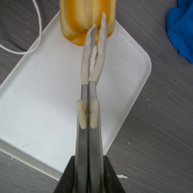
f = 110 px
the white tray at pixel (41, 101) lateral displacement from the jaws (meters; positive means right) = -0.09
the white tray at pixel (41, 101) forward offset from the fingertips along the gripper's pointing direction (meters) = 0.12
